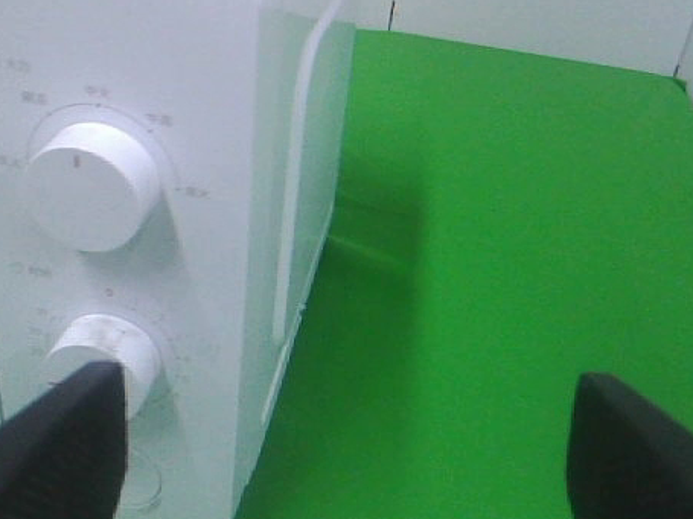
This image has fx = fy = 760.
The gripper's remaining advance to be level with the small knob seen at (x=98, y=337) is 127 millimeters.
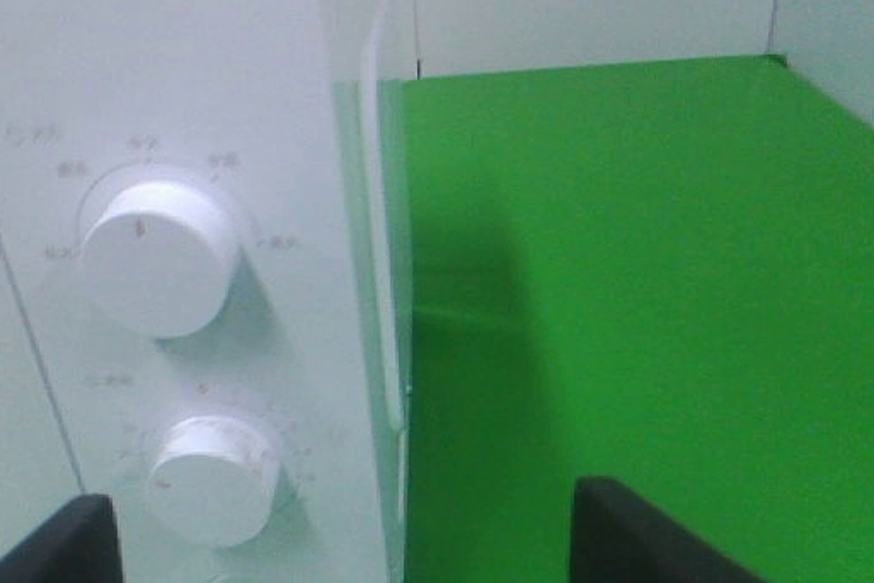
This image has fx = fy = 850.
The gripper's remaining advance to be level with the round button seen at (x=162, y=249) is 97 millimeters.
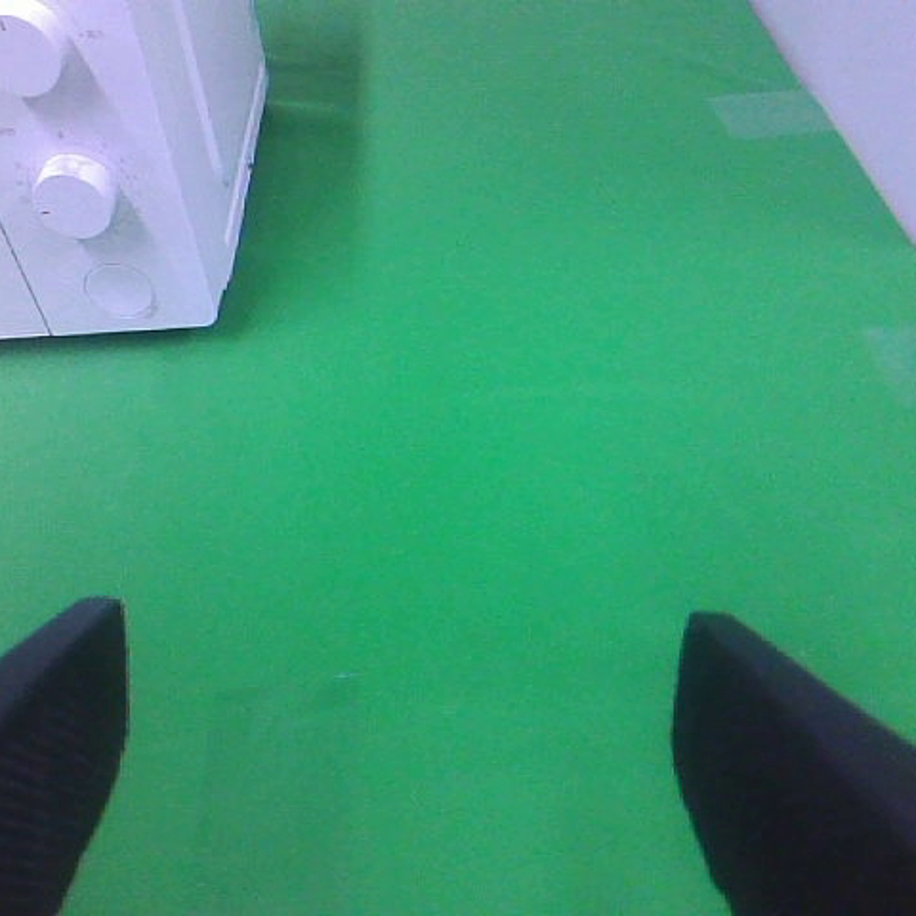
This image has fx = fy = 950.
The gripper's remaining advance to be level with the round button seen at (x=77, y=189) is 348 millimeters.
